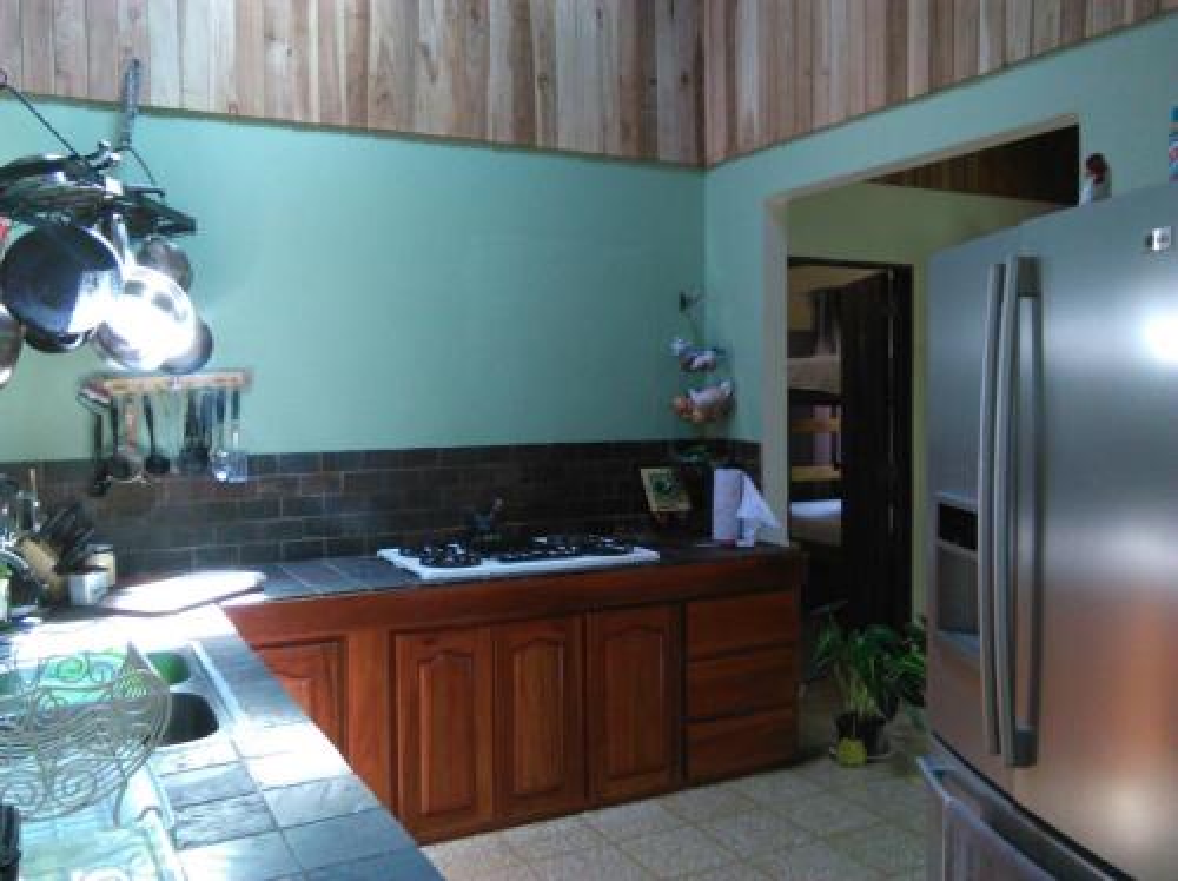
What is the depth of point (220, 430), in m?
3.490
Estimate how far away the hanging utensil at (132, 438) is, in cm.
336.4
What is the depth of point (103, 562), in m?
3.111
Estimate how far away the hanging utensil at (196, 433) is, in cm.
344.9
